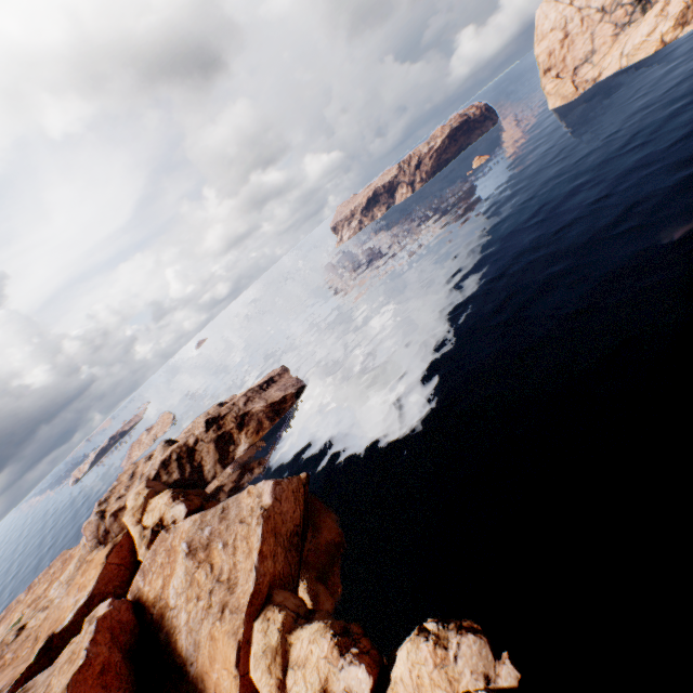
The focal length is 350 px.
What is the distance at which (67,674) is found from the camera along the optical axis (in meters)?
35.5

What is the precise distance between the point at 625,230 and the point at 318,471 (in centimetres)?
5334

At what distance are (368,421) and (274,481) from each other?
16.4m

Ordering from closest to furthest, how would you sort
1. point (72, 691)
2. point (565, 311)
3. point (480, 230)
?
point (72, 691), point (565, 311), point (480, 230)

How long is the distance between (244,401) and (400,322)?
38.5 m

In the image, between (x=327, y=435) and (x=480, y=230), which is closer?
(x=327, y=435)

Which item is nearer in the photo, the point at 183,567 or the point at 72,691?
the point at 72,691

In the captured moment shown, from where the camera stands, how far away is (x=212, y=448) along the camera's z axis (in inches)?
2876

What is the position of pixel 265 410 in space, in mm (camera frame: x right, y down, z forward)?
(-17184, 13725, 73812)

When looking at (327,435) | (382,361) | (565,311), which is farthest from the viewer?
(382,361)

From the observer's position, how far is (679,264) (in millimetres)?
36219

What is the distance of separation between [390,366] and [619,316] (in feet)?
106

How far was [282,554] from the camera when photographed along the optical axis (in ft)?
123

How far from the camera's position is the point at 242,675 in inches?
1143

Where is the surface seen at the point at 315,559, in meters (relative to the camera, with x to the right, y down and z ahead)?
(-3.46, 23.83, 38.81)

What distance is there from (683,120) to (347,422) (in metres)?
73.9

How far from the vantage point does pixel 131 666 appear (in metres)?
38.8

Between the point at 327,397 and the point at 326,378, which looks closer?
the point at 327,397

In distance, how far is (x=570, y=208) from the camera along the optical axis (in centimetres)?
5972

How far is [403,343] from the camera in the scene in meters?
62.7

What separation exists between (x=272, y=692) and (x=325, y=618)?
652cm

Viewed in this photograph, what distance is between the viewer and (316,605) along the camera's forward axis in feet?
113

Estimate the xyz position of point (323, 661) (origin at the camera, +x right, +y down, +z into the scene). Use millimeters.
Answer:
(-1757, 23745, 26156)
